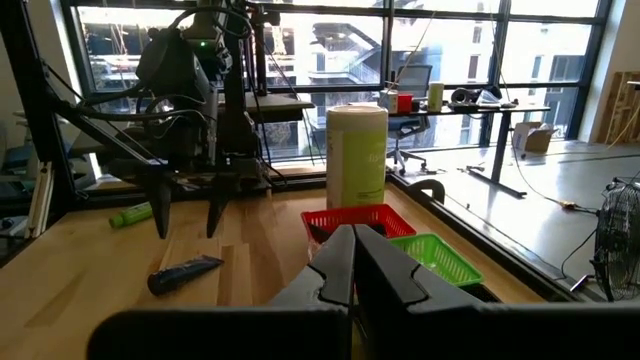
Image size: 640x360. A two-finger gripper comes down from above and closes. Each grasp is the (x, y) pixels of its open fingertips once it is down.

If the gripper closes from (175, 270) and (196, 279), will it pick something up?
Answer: Yes

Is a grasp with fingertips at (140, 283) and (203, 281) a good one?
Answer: Yes

